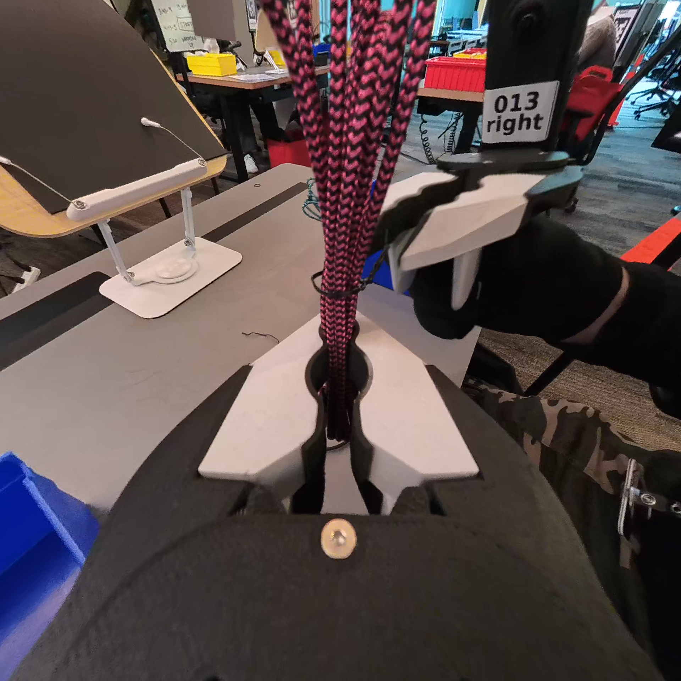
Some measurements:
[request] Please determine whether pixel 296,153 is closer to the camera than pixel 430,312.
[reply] no
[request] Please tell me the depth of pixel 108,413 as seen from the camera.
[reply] About 364 mm from the camera.
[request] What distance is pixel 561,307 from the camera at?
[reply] 223 mm.
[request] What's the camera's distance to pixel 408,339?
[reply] Roughly 449 mm.
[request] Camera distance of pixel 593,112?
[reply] Depth: 1691 mm.
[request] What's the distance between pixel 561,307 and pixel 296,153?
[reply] My estimate is 2977 mm.
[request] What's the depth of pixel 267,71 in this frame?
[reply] The depth is 2267 mm.
